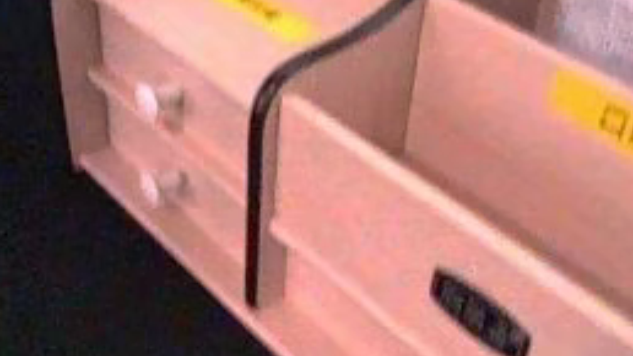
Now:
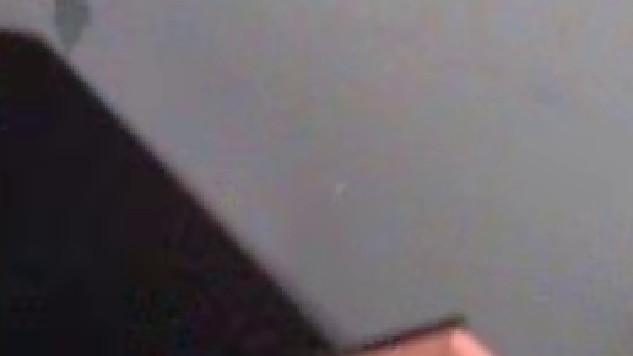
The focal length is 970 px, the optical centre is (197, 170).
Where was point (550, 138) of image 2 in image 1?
out of view
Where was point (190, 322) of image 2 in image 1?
out of view
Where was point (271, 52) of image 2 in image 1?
out of view
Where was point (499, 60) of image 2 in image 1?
out of view
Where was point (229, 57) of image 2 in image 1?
out of view
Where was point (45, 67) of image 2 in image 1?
out of view
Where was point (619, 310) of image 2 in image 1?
out of view
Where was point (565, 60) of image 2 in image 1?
out of view
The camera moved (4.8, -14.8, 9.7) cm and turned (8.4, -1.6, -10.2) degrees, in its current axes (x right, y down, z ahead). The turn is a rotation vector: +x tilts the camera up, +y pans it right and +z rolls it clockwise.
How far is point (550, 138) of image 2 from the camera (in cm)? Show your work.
Match in image 1: out of view, so can't triangulate
Depth by eye ≈ 37.6 cm
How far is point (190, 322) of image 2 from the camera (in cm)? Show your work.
Match in image 1: out of view, so can't triangulate
Depth by eye ≈ 52.1 cm
